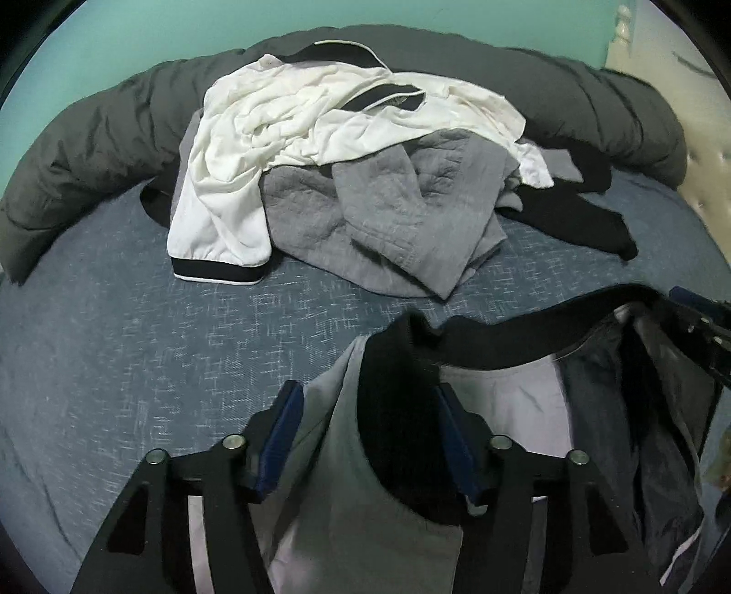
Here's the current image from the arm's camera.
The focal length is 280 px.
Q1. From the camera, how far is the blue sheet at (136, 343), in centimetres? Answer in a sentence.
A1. The depth of the blue sheet at (136, 343) is 18.5 centimetres.

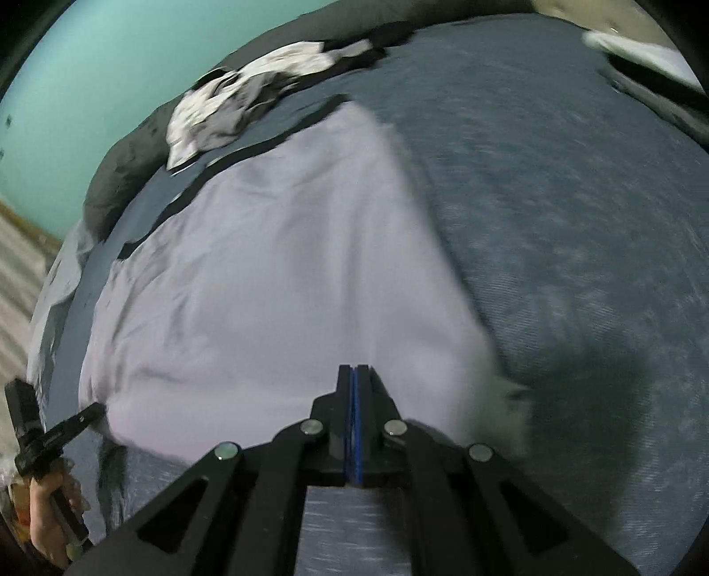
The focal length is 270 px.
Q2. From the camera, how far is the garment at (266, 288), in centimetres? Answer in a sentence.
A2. The depth of the garment at (266, 288) is 15.6 centimetres.

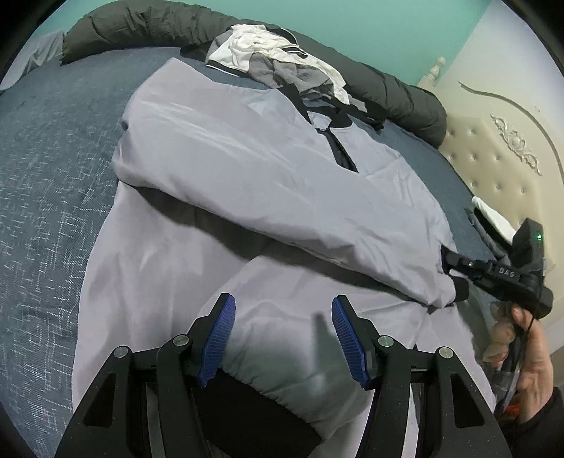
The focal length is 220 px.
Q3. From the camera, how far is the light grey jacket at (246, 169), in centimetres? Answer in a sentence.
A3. The depth of the light grey jacket at (246, 169) is 13.2 centimetres.

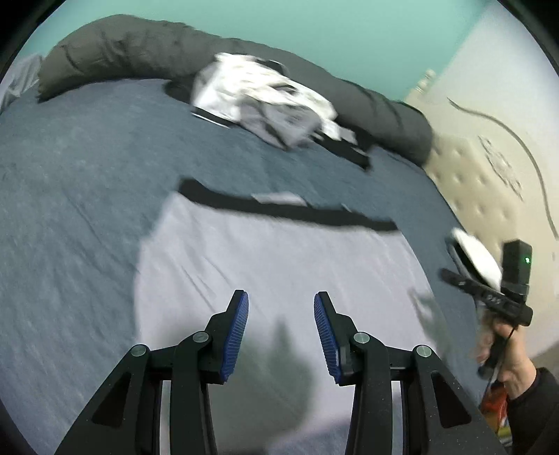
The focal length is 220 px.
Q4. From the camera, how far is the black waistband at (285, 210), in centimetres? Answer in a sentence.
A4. The depth of the black waistband at (285, 210) is 33.0 centimetres.

